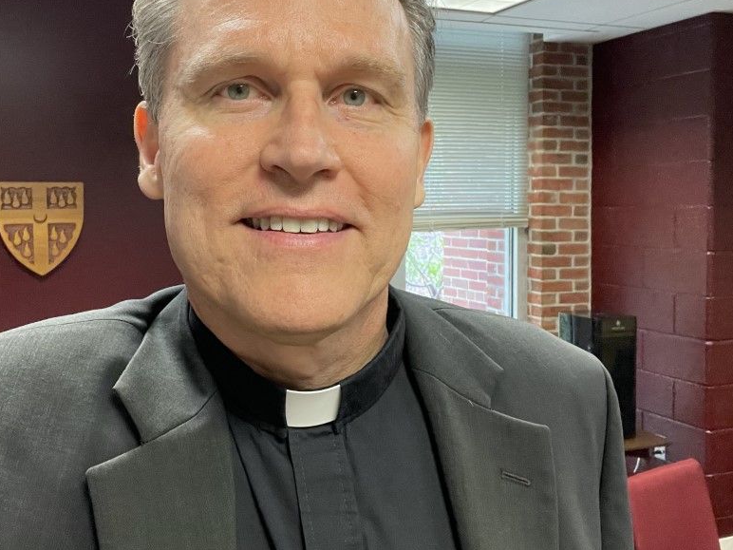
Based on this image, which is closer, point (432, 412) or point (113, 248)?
point (432, 412)

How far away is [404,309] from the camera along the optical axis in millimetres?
1163

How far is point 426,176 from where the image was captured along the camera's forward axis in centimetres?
481

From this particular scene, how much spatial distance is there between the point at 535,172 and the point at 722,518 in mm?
2228

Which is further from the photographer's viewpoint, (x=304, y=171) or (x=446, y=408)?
(x=446, y=408)

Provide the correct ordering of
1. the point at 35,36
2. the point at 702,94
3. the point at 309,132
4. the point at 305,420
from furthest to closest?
1. the point at 702,94
2. the point at 35,36
3. the point at 305,420
4. the point at 309,132

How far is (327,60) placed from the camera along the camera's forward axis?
0.86 meters

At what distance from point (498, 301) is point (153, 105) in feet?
14.4

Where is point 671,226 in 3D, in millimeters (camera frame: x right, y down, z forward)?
(1725, -283, 4552)

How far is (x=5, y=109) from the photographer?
288 centimetres

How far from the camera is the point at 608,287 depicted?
5.05m

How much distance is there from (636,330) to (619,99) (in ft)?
4.76

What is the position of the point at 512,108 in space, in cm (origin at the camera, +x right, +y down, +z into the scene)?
(92, -107, 498)

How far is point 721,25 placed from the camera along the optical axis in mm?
4228

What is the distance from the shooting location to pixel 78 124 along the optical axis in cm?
301

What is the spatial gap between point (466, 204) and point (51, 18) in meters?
2.75

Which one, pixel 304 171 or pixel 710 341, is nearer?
pixel 304 171

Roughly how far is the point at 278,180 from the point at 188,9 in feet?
0.81

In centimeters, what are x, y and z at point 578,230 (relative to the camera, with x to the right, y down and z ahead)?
(136, -30, 513)

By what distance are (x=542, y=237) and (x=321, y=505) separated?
426 cm

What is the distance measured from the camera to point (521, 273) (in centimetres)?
511

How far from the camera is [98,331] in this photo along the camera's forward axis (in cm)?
97

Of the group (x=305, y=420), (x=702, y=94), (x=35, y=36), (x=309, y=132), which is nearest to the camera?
(x=309, y=132)
